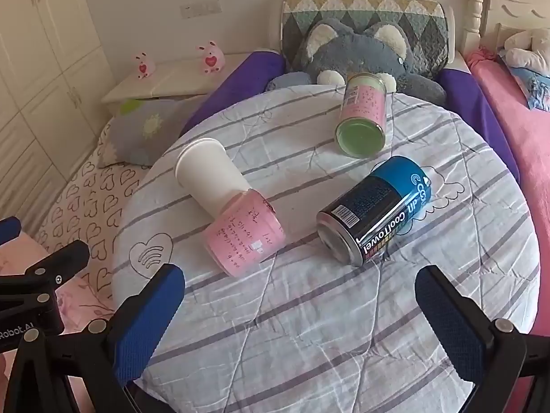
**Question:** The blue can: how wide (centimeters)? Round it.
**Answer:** 6 centimeters

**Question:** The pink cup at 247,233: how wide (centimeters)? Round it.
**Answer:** 7 centimeters

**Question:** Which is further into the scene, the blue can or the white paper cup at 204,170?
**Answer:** The white paper cup

